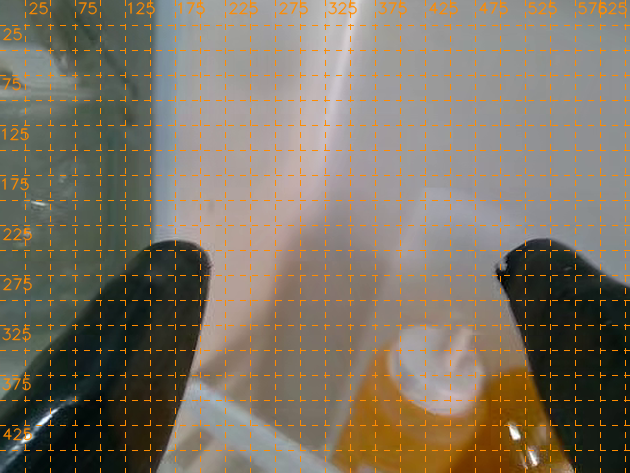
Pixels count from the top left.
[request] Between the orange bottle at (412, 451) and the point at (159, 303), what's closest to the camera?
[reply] the point at (159, 303)
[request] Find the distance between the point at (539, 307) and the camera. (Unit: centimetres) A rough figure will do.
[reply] 8 cm
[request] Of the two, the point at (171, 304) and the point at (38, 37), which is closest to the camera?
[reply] the point at (171, 304)
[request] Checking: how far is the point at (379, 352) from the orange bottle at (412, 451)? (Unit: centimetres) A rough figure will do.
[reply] 4 cm
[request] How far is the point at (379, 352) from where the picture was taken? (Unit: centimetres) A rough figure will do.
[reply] 19 cm
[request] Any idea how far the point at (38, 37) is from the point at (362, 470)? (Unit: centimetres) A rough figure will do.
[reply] 30 cm
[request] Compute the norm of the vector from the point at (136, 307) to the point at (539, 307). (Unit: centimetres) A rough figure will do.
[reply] 7 cm
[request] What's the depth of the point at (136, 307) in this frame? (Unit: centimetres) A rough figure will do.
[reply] 7 cm
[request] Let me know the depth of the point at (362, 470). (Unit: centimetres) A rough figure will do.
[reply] 18 cm
